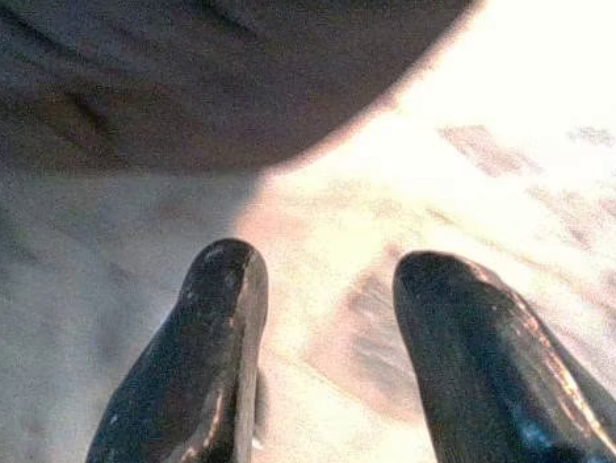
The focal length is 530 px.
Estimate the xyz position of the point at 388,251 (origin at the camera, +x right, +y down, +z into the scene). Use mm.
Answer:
(98, 25, 663)

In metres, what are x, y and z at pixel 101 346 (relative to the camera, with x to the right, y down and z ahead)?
(-0.240, 0.134, 0.600)

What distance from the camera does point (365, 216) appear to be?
2.184 ft

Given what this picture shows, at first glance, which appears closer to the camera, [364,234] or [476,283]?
[476,283]

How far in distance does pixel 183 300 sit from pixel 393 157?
627mm

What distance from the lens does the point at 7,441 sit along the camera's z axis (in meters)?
0.58

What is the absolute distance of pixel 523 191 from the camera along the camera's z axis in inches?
27.42

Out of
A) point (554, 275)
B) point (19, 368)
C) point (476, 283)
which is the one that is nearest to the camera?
point (476, 283)

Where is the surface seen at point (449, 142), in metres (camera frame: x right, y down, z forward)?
(0.180, -0.113, 0.692)

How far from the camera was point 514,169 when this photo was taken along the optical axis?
699mm

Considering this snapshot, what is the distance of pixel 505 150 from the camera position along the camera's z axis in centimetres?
70.0

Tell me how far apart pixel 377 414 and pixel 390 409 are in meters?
0.02

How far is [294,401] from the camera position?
62.4 cm

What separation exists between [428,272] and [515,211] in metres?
0.65

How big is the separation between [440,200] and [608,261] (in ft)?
0.74

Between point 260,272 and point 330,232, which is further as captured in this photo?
point 330,232

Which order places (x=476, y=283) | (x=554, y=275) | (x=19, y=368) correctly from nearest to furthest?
(x=476, y=283) → (x=19, y=368) → (x=554, y=275)

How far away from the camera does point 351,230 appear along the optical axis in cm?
66.0

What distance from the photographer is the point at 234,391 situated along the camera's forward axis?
0.06 m

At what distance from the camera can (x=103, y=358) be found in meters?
0.60

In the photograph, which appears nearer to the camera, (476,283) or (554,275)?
(476,283)
